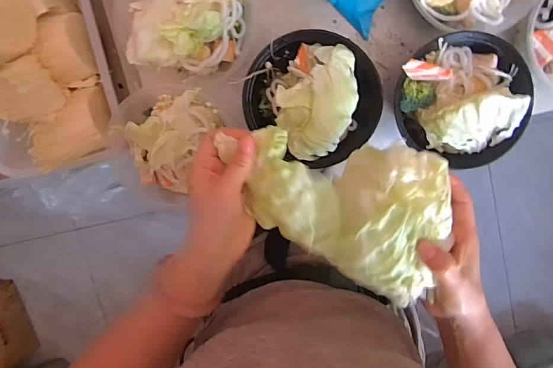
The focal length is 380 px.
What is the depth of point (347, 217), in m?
0.342
